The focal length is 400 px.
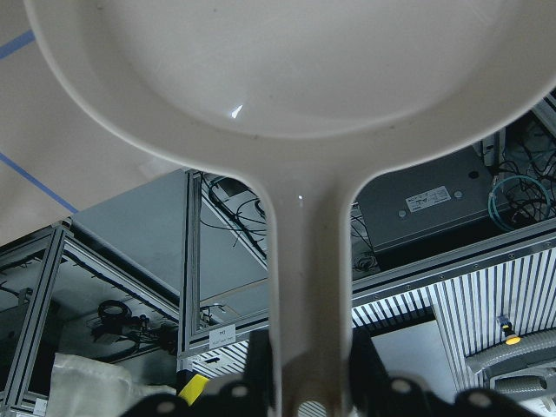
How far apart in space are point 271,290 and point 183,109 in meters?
0.10

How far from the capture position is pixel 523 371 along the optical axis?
4.572ft

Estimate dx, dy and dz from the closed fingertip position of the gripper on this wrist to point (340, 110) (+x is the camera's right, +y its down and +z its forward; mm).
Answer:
(18, -106, 34)

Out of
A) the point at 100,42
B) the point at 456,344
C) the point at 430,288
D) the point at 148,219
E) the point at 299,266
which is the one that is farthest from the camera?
the point at 148,219

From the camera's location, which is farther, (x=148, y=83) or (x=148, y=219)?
(x=148, y=219)

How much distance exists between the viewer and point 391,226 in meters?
1.34

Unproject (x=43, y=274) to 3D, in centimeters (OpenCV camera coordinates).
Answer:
(-93.6, 25.5, 160.0)

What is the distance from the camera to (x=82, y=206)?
1.938 ft

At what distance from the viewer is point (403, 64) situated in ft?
0.62

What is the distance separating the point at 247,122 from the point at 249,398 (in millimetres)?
128

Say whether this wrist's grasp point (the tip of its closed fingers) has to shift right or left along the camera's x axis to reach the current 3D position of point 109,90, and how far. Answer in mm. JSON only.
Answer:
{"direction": "left", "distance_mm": 81}

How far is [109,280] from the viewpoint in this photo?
6.513 feet

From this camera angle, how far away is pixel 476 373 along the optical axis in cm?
137.9

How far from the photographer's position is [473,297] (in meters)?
1.00

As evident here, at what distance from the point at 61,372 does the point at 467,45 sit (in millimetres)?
1725

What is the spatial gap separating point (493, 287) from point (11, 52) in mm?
1042

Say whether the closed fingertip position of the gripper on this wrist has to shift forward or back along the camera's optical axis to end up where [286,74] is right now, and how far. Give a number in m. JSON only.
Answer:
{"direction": "forward", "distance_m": 0.035}

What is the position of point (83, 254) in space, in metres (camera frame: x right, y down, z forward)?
(-0.879, 0.203, 1.814)

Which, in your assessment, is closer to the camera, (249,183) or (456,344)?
(249,183)

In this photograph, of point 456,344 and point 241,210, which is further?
point 241,210

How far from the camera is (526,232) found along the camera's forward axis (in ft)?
2.94

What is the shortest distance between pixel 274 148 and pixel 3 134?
450 mm

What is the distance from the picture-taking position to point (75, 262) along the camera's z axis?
1.84 m

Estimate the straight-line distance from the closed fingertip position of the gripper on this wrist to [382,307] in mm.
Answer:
882

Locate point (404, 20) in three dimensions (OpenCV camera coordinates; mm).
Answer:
(58, -88, 186)

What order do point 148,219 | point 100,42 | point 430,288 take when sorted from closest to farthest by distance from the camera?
point 100,42 → point 430,288 → point 148,219

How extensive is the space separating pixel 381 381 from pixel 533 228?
3.097ft
